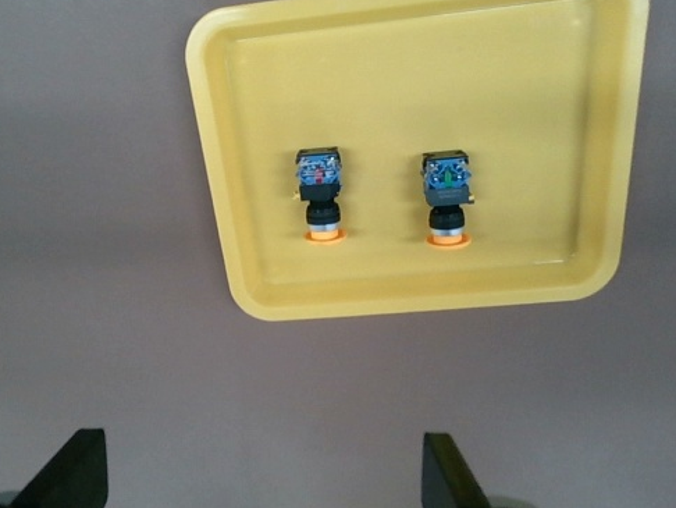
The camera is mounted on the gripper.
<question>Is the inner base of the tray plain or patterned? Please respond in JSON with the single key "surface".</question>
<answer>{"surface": "plain"}</answer>
<question>depth from camera for pixel x=305, y=7
In meters, please. Number only.</question>
<answer>0.390</answer>
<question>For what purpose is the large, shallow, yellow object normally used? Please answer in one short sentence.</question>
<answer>It is a tray, normally used for holding or carrying items.</answer>
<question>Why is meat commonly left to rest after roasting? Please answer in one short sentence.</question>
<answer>Resting helps the meat retain its juices when it is carved.</answer>
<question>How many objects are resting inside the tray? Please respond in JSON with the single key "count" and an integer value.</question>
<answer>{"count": 2}</answer>
<question>What's the camera depth reading for the tray at x=413, y=80, in meters? Number only.</question>
<answer>0.433</answer>
